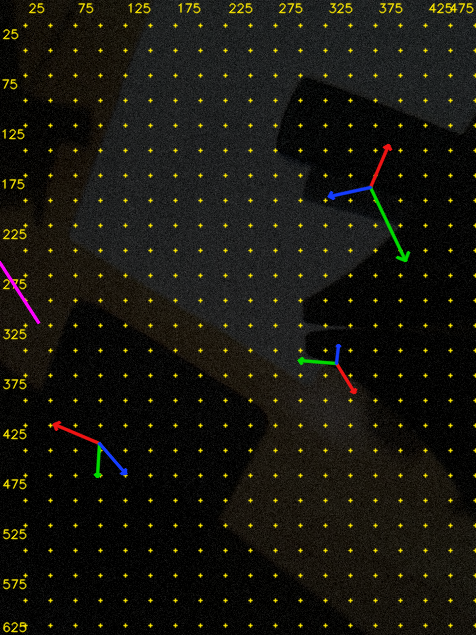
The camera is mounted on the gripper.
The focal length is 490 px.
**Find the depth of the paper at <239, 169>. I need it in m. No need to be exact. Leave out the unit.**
0.29

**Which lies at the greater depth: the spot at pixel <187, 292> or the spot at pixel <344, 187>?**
spot at pixel <187, 292>

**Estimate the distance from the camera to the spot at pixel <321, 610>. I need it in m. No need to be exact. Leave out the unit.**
0.29

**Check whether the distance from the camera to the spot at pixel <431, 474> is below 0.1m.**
no

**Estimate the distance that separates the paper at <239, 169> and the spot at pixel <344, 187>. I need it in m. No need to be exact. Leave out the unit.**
0.06

